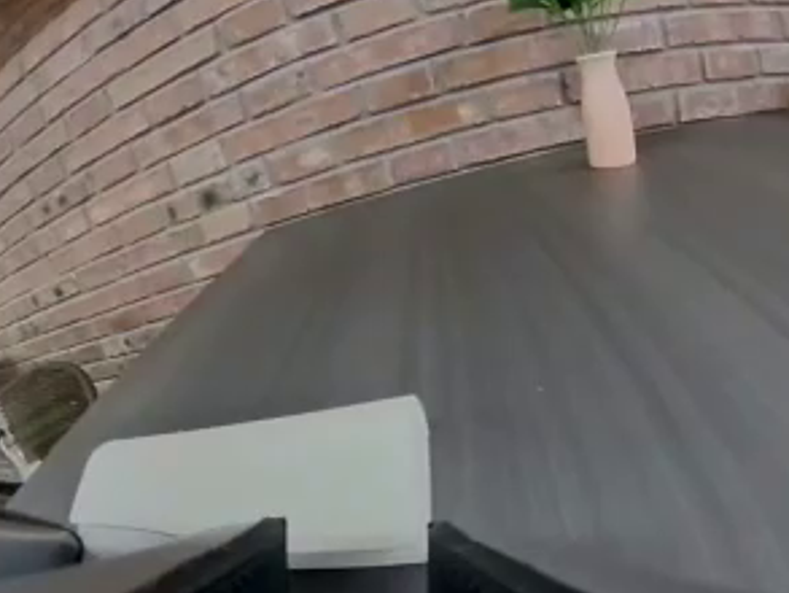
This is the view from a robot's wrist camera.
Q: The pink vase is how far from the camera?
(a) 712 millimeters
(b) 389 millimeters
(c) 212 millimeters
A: b
